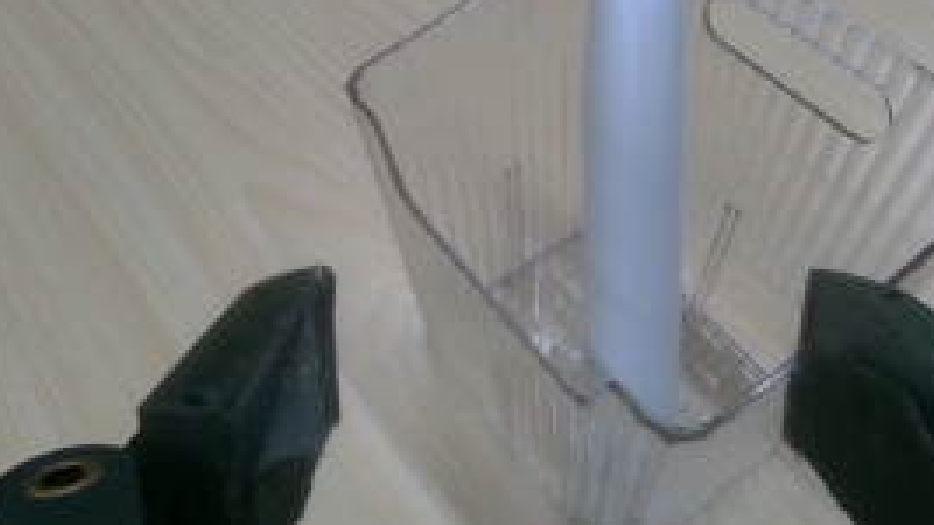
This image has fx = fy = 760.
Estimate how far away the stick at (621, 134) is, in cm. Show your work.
Real size ≈ 2.2 cm
Opposite edges: (585, 134), (683, 134)
Apparent size = 683 - 585 = 98 px
Distance = focal length · real size / apparent size = 760 · 2.2 / 98 = 17.1 cm
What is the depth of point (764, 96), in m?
0.18
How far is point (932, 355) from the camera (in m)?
0.08
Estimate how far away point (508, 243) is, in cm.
24.8
